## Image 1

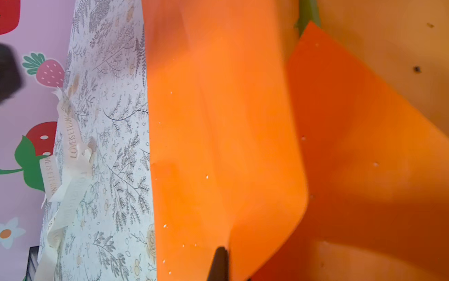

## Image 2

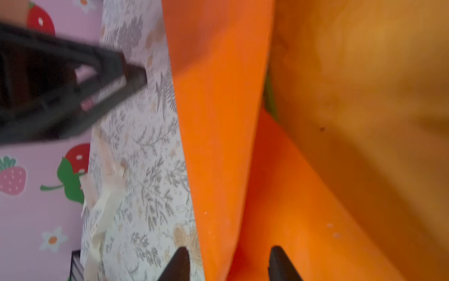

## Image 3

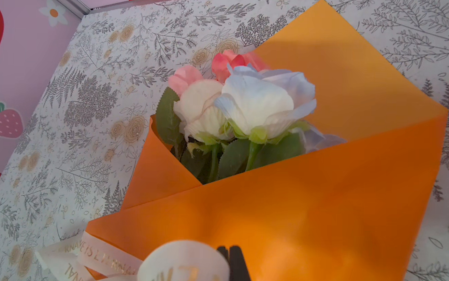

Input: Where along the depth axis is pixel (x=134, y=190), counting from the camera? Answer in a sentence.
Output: It's roughly 25.3 centimeters from the lens.
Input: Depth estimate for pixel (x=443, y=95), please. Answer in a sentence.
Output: It's 18.0 centimeters away.
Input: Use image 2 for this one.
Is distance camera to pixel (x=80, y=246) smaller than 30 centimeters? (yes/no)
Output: No
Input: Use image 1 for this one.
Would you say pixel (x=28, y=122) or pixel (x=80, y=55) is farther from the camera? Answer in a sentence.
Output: Pixel (x=28, y=122) sits farther back.
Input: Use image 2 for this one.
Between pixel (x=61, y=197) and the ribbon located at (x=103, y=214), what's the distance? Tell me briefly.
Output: About 29.8 centimeters, straight-line.
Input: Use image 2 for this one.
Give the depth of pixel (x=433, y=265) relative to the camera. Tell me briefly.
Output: Maybe 12.0 centimeters.
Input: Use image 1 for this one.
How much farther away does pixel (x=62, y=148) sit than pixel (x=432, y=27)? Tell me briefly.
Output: Approximately 40.3 centimeters.
